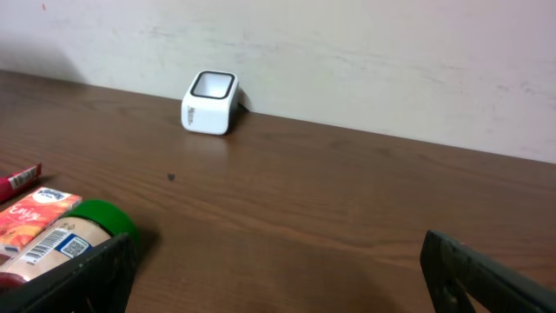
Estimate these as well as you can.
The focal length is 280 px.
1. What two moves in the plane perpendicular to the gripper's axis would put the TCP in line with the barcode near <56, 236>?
16.8 centimetres left, then 7.4 centimetres down.
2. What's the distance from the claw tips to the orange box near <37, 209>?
Roughly 31.1 centimetres.
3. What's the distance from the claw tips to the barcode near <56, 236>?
Roughly 20.7 centimetres.
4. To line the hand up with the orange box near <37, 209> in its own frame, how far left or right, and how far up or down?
24.5 centimetres left, then 9.9 centimetres down.
